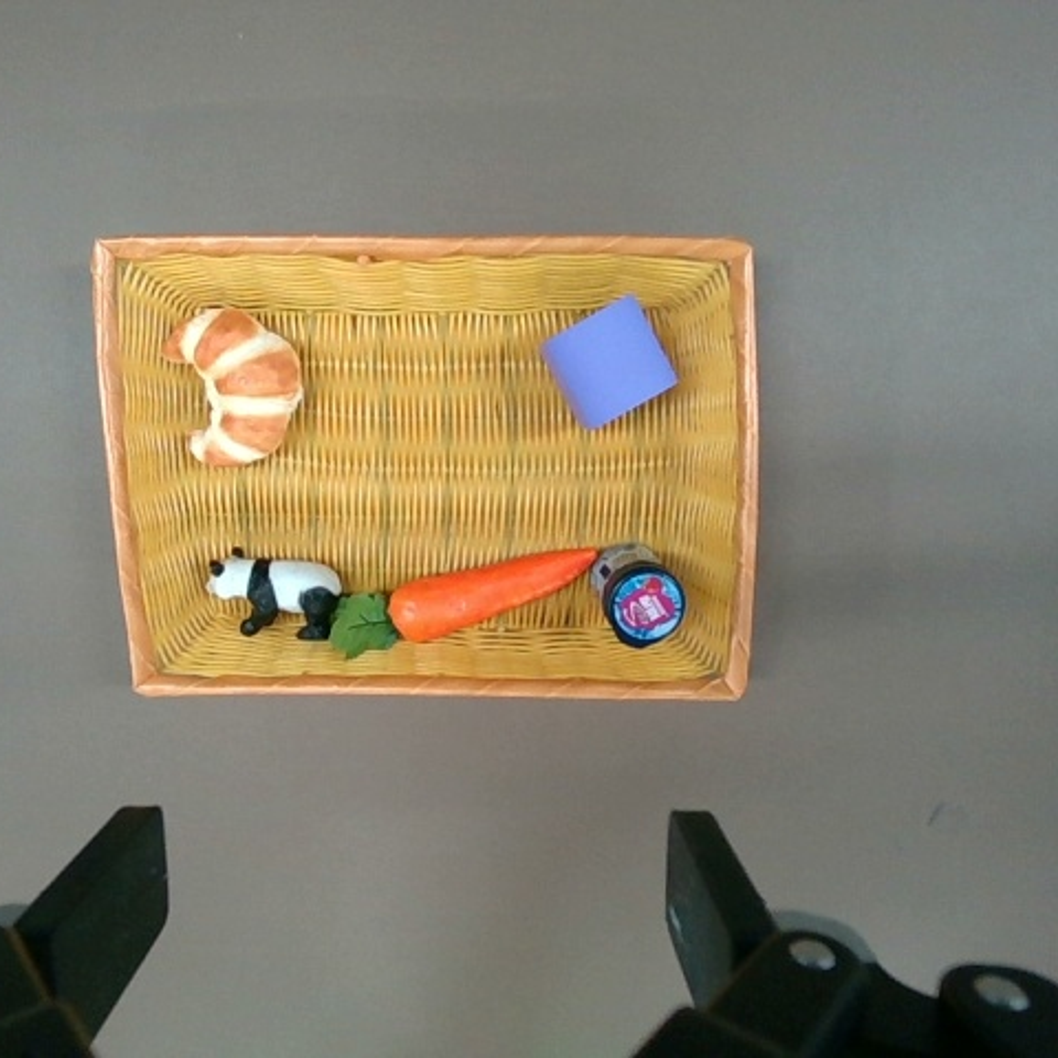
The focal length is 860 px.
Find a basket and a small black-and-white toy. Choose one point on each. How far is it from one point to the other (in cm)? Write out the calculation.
Basket: pixel (435, 452), depth ≈ 58.0 cm
Small black-and-white toy: pixel (278, 585), depth ≈ 56.5 cm
Offset across the image ≈ 13.6 cm
Depth offset = 58.0 − 56.5 = 1.5 cm
Total distance = √(offset across the image² + depth offset²) = √(13.6² + 1.5²) = 13.7 cm
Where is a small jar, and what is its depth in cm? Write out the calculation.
Location: (642, 596)
Edges: (605, 609), (674, 575)
Size in pixels = √((674 − 605)² + (609 − 575)²) = 77 px
Physical size ≈ 4.6 cm
Depth = focal length × physical size / size in pixels = 860 × 4.6 / 77 = 51.4 cm
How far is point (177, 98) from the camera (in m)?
0.551
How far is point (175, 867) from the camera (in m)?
0.629
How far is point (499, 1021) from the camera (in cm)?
64.5
